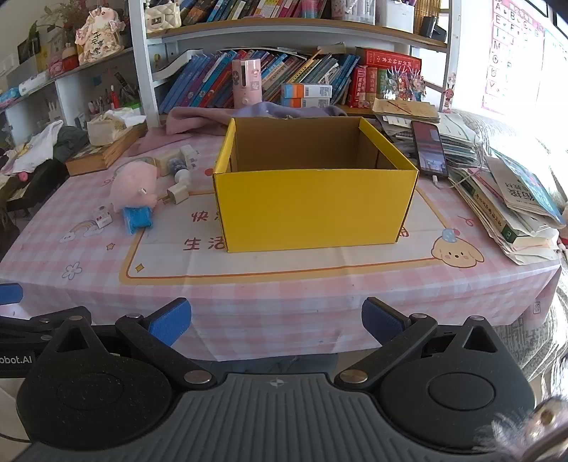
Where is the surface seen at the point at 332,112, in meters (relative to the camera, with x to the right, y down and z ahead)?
(0.163, -0.349, 0.678)

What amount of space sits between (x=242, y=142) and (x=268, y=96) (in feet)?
1.305

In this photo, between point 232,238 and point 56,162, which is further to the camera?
point 56,162

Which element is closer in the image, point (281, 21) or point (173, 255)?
point (173, 255)

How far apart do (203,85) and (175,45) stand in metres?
0.293

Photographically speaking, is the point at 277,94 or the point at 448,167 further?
the point at 277,94

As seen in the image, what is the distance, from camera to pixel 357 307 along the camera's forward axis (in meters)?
0.305

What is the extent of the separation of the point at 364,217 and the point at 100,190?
1.764ft

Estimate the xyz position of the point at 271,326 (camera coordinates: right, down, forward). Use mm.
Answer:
(-4, 114, 327)

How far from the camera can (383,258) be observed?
33.5 centimetres

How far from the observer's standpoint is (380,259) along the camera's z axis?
0.333 metres

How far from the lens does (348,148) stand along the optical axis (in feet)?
1.527

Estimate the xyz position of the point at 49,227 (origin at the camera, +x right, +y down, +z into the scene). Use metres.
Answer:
(-0.466, -0.019, 0.404)

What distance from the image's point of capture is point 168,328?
0.332ft

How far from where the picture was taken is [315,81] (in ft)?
2.357

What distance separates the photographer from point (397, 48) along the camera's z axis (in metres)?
0.779

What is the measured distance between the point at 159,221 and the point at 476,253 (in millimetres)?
519

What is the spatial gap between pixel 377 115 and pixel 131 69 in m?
0.938

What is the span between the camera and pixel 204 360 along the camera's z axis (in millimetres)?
423

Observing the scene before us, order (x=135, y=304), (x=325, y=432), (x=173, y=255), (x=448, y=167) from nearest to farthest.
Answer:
1. (x=325, y=432)
2. (x=135, y=304)
3. (x=173, y=255)
4. (x=448, y=167)

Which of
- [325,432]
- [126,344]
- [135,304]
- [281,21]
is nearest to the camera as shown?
[325,432]

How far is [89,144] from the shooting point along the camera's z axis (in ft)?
2.059

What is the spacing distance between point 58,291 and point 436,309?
22.15 inches
